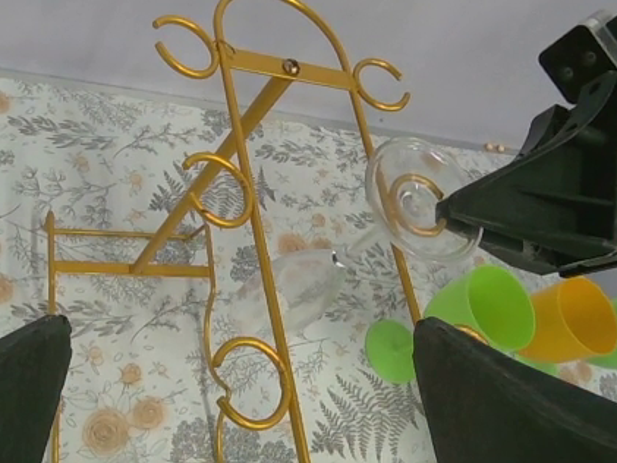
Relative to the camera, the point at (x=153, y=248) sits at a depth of 462 mm.
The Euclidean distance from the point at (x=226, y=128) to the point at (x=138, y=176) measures 139 mm.
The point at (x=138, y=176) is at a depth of 603 mm.
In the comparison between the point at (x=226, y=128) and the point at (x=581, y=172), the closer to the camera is the point at (x=581, y=172).
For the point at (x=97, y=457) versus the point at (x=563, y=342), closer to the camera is the point at (x=97, y=457).
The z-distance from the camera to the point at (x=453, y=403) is 123 mm.
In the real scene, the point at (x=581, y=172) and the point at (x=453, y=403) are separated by 230 mm, point to point.
